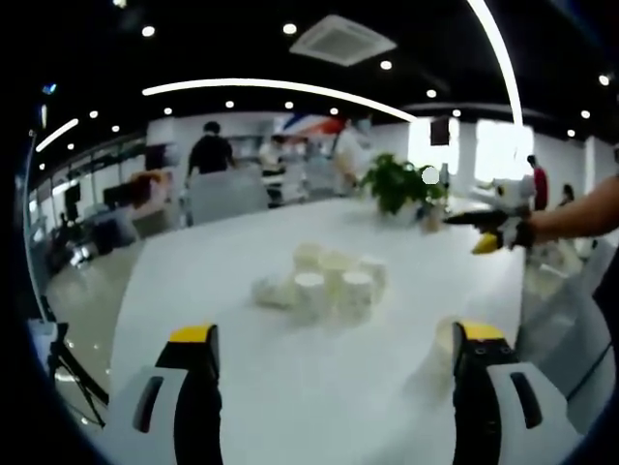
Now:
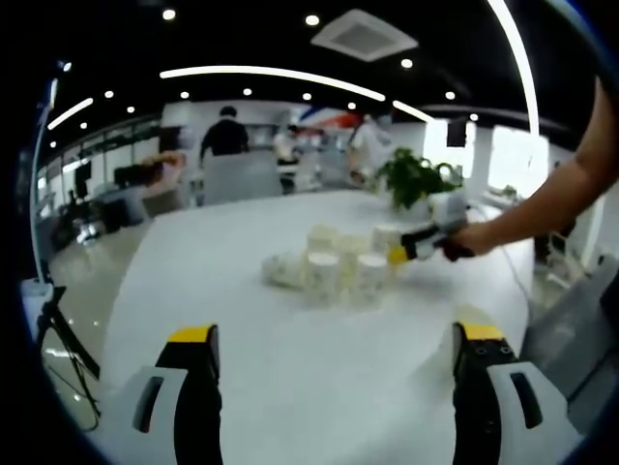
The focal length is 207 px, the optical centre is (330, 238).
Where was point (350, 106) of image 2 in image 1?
[333, 111]
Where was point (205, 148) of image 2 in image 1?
[192, 166]
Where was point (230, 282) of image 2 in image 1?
[223, 305]
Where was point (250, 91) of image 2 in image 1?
[232, 103]
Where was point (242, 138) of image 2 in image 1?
[226, 152]
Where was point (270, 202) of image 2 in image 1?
[258, 217]
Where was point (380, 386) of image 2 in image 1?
[373, 397]
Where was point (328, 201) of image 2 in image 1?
[315, 213]
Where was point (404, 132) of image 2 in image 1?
[388, 133]
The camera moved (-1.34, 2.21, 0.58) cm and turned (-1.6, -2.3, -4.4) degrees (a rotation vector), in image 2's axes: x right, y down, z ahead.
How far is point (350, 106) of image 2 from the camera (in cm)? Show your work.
Same point in image 1: (333, 111)
Lens distortion: too large to triangulate
Estimated depth: about 497.5 cm
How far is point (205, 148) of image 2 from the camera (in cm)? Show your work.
Same point in image 1: (192, 166)
Lens distortion: too large to triangulate
Estimated depth: about 195.3 cm
